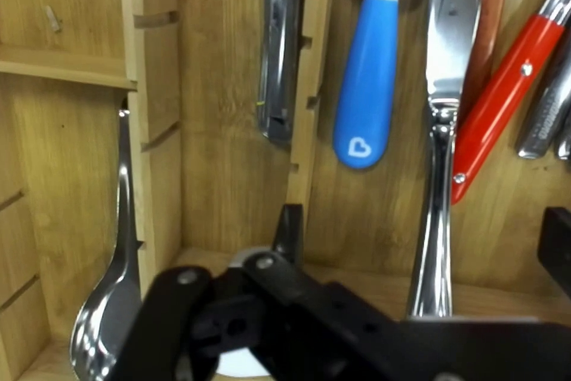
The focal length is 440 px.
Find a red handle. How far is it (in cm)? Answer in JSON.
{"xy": [481, 129], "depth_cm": 18.1}
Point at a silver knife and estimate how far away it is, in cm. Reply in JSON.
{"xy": [431, 275], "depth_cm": 18.7}
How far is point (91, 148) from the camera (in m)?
0.212
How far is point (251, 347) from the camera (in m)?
0.117
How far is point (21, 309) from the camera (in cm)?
23.2
